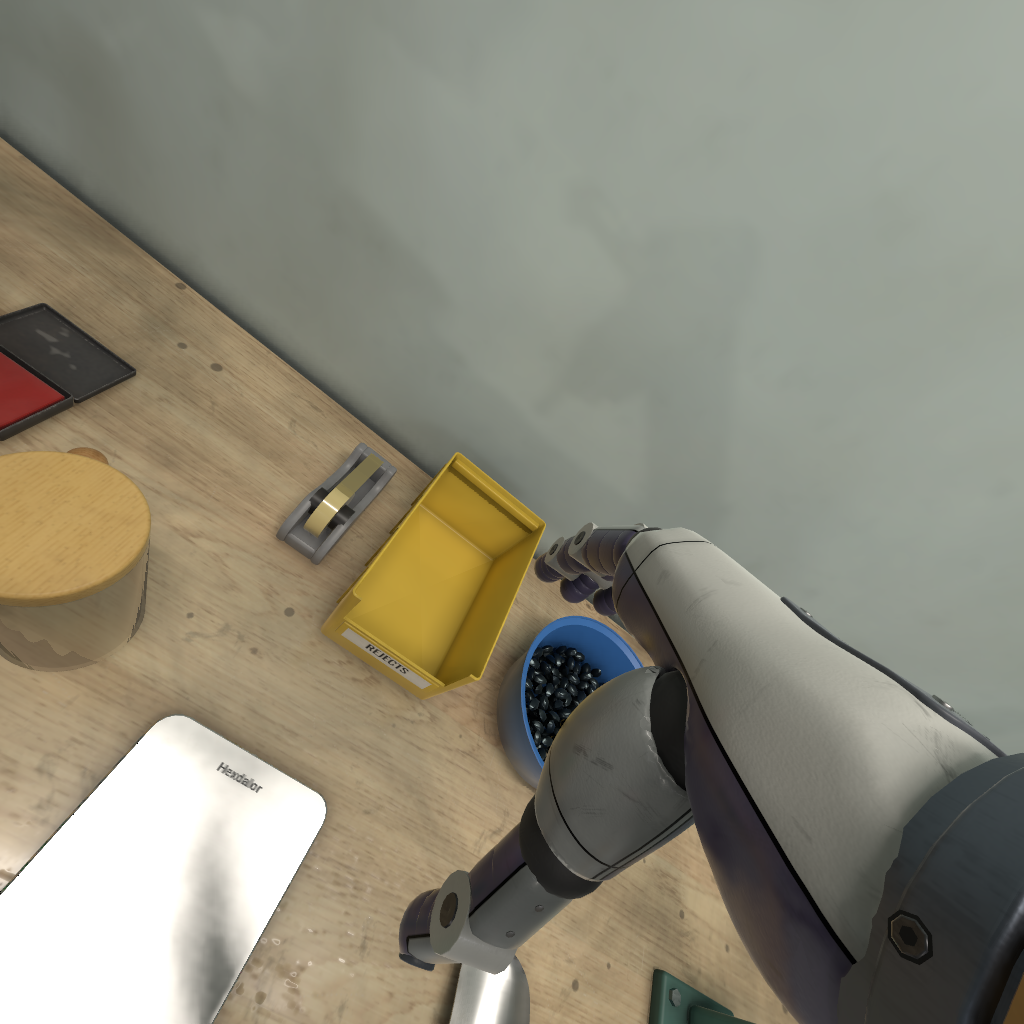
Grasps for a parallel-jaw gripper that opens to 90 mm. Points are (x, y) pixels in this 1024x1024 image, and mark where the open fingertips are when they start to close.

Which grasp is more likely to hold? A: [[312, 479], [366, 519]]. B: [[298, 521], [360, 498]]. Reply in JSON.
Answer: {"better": "A", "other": "slips"}

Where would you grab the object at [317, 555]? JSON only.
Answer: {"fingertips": [[316, 475], [369, 514]]}

